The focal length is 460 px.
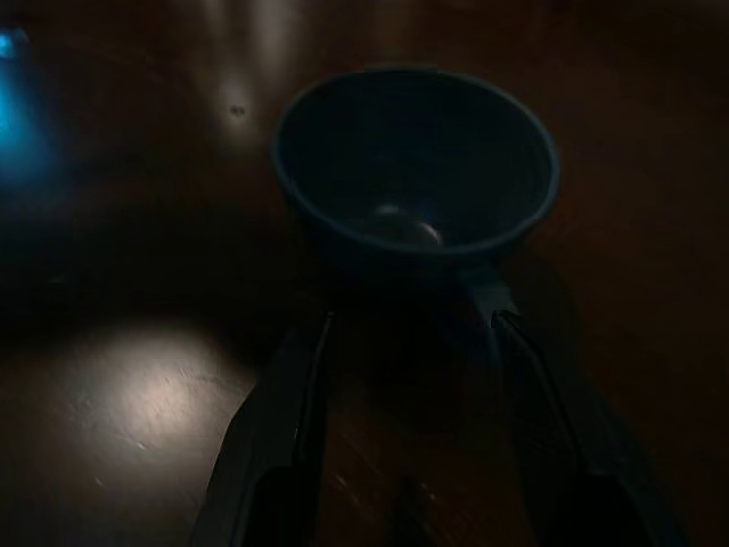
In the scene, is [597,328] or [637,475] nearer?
[637,475]

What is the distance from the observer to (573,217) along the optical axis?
0.837 feet

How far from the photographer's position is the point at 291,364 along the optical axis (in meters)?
0.09

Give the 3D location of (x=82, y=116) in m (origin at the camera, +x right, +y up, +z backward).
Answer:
(-0.177, 0.097, -0.289)

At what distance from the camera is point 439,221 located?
230mm

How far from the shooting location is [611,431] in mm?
70

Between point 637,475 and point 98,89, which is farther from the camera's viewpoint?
point 98,89

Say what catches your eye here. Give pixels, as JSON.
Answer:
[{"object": "cup", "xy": [416, 158]}]

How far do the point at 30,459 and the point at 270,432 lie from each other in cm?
14.8

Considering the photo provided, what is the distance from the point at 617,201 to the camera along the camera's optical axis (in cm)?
26.5

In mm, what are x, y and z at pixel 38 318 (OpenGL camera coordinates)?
(-142, -22, -201)

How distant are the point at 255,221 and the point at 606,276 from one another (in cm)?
18.2

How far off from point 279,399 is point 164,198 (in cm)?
20.5

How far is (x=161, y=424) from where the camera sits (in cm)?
17.5

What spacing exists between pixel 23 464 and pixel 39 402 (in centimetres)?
2.3

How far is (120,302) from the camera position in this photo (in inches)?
8.23

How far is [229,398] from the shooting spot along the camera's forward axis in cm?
18.3
